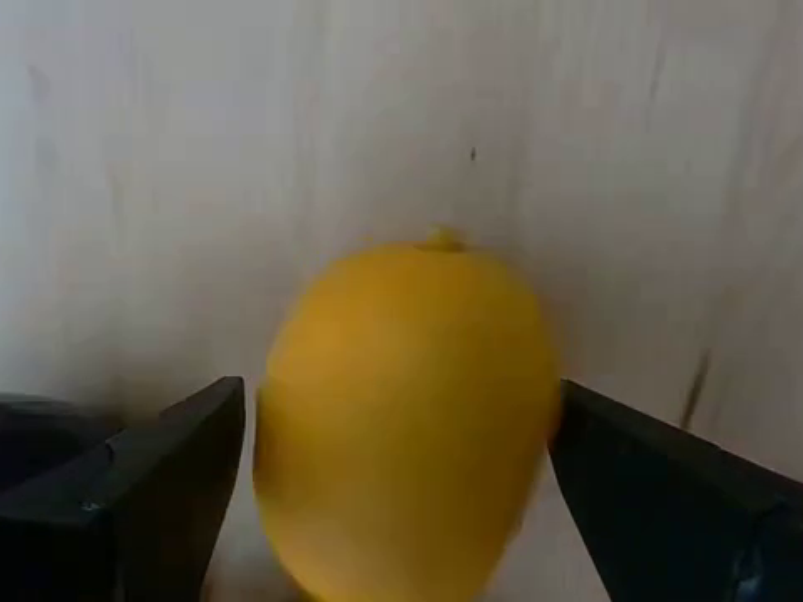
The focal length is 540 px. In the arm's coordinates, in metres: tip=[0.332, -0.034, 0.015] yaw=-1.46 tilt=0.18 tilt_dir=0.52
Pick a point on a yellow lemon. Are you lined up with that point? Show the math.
Yellow lemon: at (405, 420)
Going straight down, the gripper lands at: (401, 401)
Error right in the image: about 0.001 m
Error up in the image: about 0.005 m (measured parallel to the ground, though from here the point appears below the landing spot)
Image right, in the arm's axes = (cos(yaw), sin(yaw)) = (cos(-1.46), sin(-1.46)) = (0.111, -0.994)
Image up, in the arm's axes = (-sin(yaw), cos(yaw)) = (0.994, 0.111)
Move = error right * image right + error up * image up = 0.001 * (0.111, -0.994) + 0.005 * (0.994, 0.111) = (0.005, 0.000) m
Goal = tip + move = (0.332, -0.034) + (0.005, 0.000) = (0.337, -0.034) m
Length of the move = sqrt(0.005^2 + 0.000^2) = 0.005 m
Lined up (within 0.02 m)? 0.005 < 0.02, so yes
